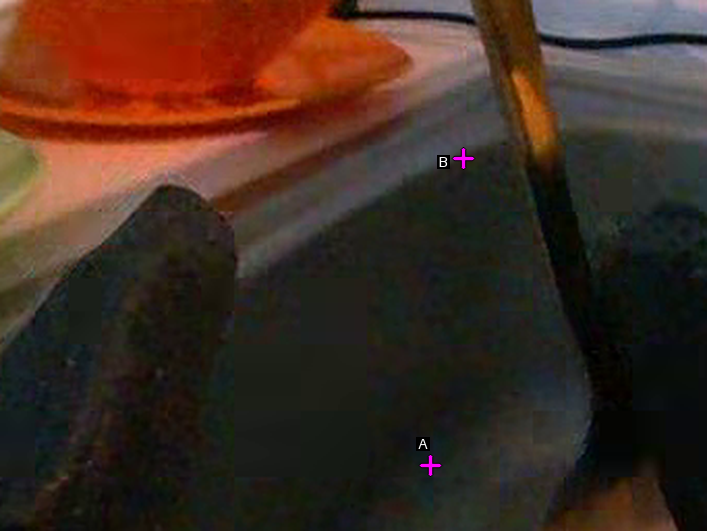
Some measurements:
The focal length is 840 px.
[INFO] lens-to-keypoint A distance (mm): 364
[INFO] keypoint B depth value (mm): 340
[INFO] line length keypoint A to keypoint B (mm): 131
